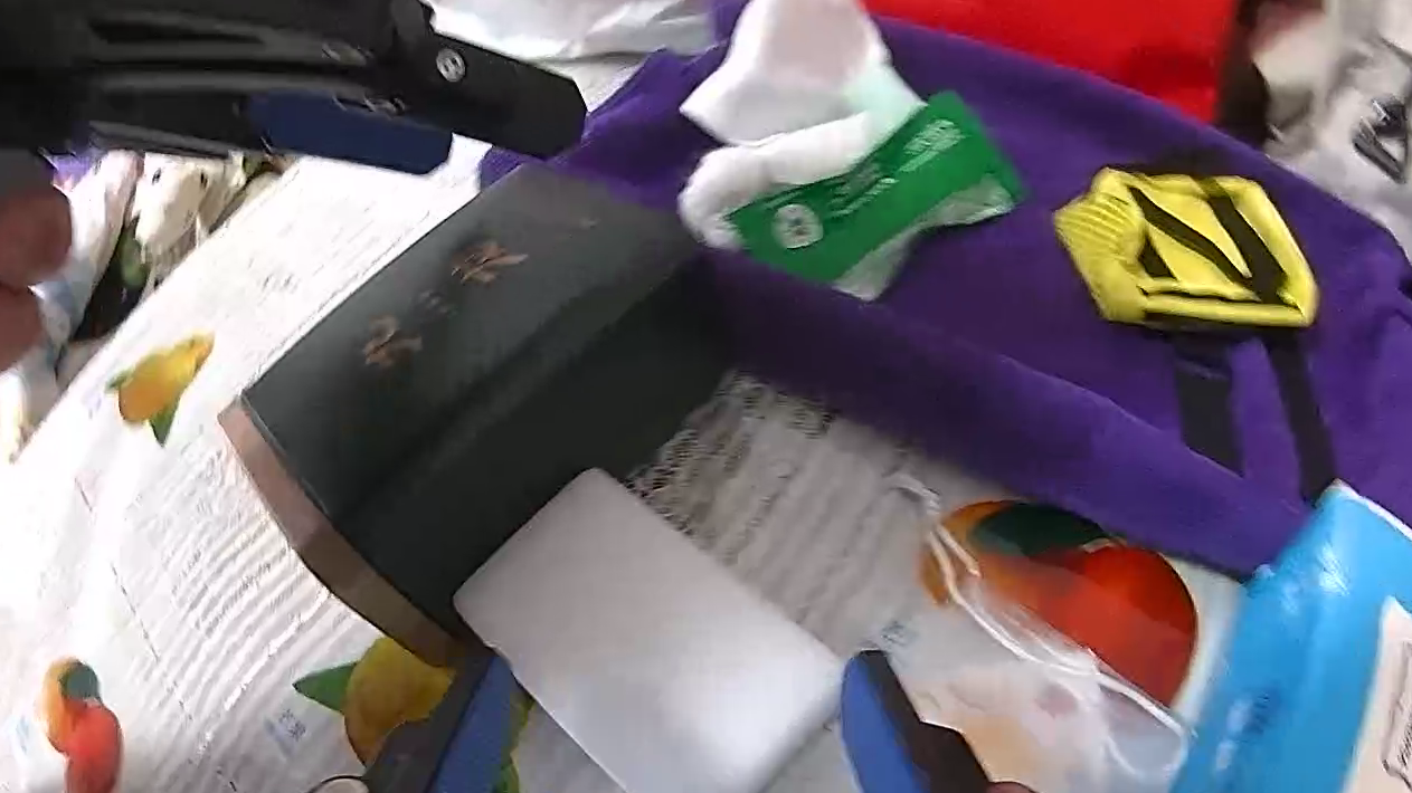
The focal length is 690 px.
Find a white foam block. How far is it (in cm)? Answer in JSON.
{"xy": [671, 672], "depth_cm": 13.8}
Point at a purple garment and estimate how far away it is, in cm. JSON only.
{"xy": [987, 360], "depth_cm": 15.9}
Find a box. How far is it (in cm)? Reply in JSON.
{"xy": [547, 334], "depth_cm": 15.0}
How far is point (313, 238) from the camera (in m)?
0.310
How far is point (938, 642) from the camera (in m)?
0.160
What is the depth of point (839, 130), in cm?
22.8
